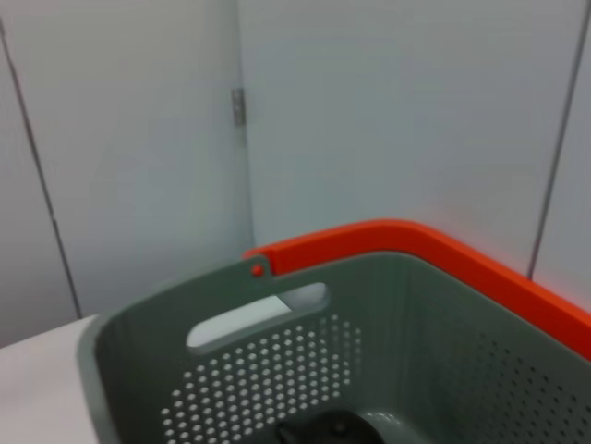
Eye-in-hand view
What's the distance to the point at (106, 223) from the camera position in millimetres? Tell me briefly.
Roughly 663 millimeters from the viewpoint.

Distance of the point at (430, 178) from camera < 1000 millimeters? (yes/no)
Yes.

Please estimate how far the point at (385, 138) lies from the point at (485, 104). [millimetres] Tell me briefly.
My estimate is 105 millimeters.

Please report the distance between the lens and the point at (354, 55). [millimetres] Tell me briefly.
I'd estimate 458 millimeters.

What distance is the point at (38, 389) from the camera at in millimetres? Tell me briefly.
Roughly 532 millimeters.

Let me know the depth of the point at (385, 138). [millimetres] Tell me briefly.
Around 452 millimeters.

The point at (485, 104) — depth in millimetres? Tell me briefly.
The point at (485, 104) sits about 359 millimeters away.

Tell me how far it is between the point at (430, 178) and the point at (354, 55). [millimetres] Tell me briefly.
They're about 123 millimeters apart.

